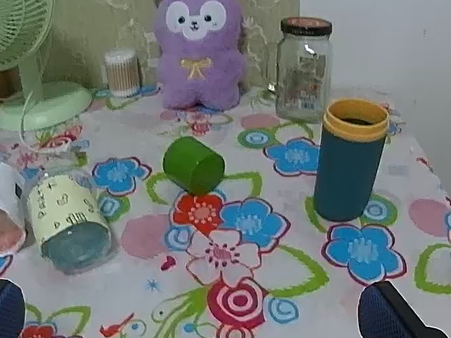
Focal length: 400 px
### To keep a tool well away from the small green cup located at column 194, row 165, on which side of the pale yellow-sleeved cup located at column 70, row 227 should it wait, right or left in the image?
Options: right | left
left

### If I stand where the camera is, which way do I move my hand to go from the small green cup located at column 194, row 165 to the pale yellow-sleeved cup located at column 70, row 227, left or right?
Options: right | left
left

